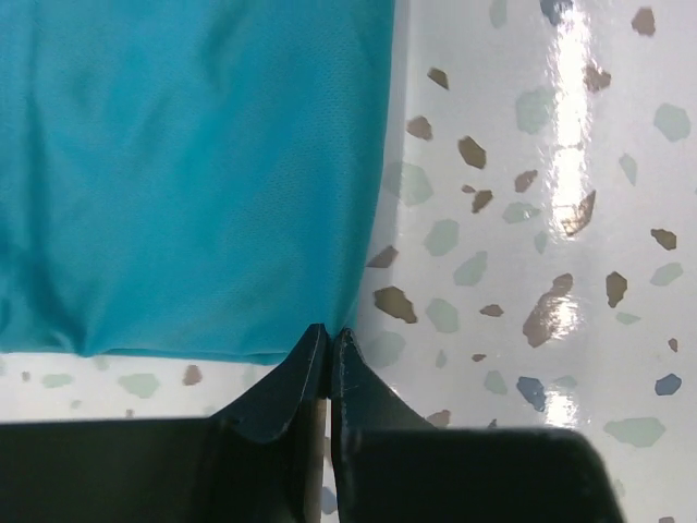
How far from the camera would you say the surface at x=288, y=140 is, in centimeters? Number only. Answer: 17.2
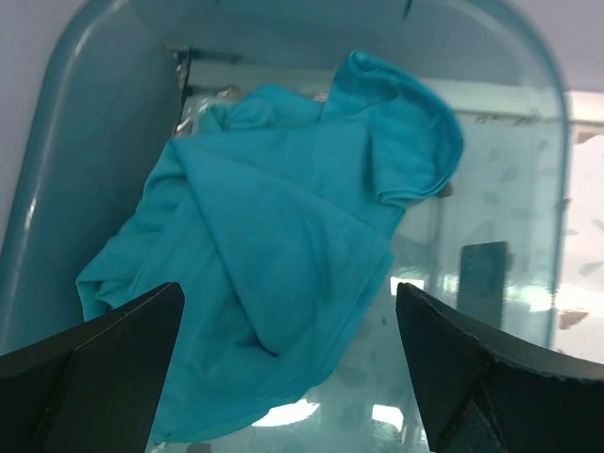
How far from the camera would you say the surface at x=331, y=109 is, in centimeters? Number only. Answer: 23.1
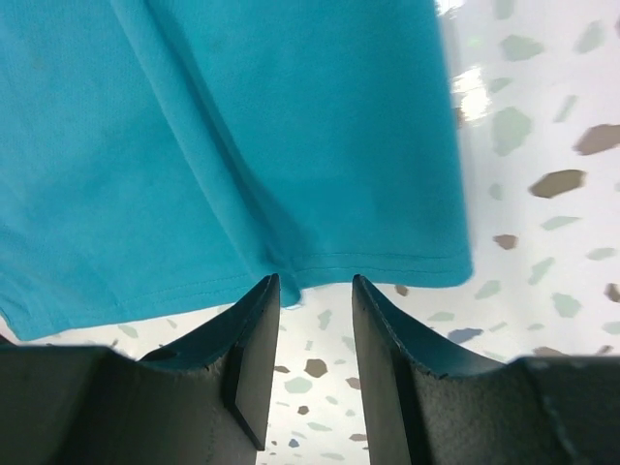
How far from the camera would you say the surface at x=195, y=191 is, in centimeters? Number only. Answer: 18.7
